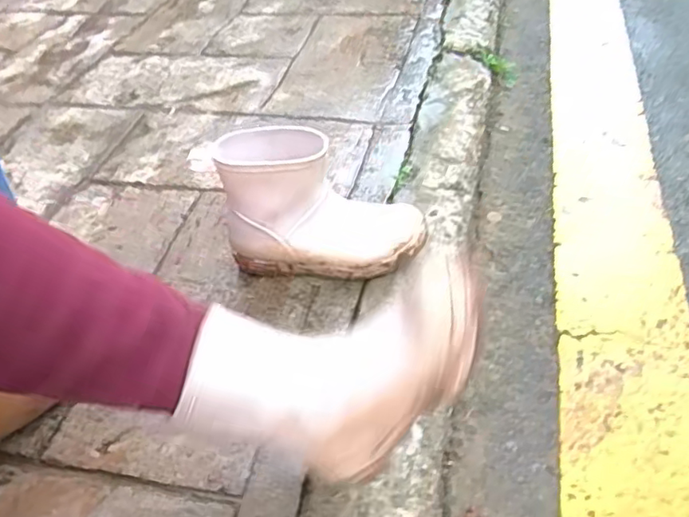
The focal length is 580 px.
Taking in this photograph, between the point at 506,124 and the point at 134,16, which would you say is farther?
the point at 134,16

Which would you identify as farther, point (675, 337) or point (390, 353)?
point (675, 337)

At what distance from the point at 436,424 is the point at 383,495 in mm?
96

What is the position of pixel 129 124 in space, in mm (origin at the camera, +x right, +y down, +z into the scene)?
(-386, -241, 1038)

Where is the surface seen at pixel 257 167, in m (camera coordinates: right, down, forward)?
(-0.090, -0.093, 0.594)

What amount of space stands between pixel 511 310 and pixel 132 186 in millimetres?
575

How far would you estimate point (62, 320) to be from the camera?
0.328m

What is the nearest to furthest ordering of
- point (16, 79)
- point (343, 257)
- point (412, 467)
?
point (412, 467) < point (343, 257) < point (16, 79)

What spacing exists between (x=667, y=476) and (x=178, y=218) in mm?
655

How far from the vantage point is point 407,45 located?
3.791 feet

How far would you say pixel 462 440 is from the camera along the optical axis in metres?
0.608

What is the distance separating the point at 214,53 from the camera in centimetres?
123.0

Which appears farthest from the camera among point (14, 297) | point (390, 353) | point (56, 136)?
point (56, 136)

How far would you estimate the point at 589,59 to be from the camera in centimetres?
121.2

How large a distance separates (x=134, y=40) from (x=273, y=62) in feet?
1.259

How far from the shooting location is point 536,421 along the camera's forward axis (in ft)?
2.038

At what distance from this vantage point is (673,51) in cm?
121.3

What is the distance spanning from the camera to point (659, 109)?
41.59 inches

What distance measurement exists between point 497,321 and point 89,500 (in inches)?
19.11

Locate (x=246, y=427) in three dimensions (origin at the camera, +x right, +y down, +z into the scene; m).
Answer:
(-0.071, 0.122, 0.419)

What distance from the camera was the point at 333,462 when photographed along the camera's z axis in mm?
437

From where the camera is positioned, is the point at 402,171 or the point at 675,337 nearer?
the point at 675,337

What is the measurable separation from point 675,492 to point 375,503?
29.8 centimetres
